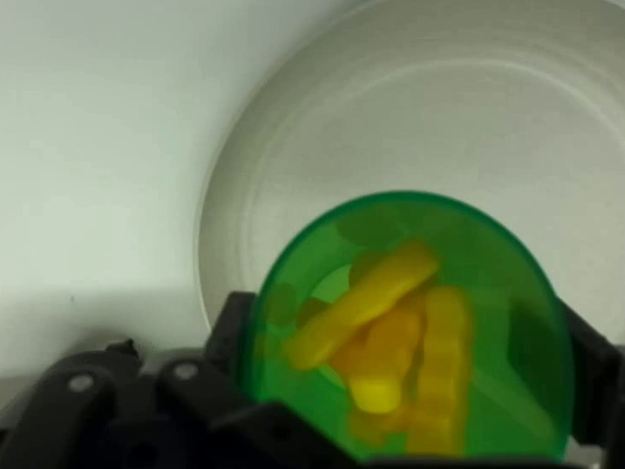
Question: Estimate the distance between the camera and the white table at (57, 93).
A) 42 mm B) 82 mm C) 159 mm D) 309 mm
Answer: D)

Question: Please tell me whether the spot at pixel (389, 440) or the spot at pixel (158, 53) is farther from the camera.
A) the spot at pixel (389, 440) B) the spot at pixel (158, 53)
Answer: B)

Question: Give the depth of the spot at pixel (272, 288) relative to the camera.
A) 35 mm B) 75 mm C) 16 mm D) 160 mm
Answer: D)

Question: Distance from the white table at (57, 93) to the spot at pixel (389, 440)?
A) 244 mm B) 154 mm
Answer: A)

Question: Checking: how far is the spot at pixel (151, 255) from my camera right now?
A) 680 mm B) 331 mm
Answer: B)

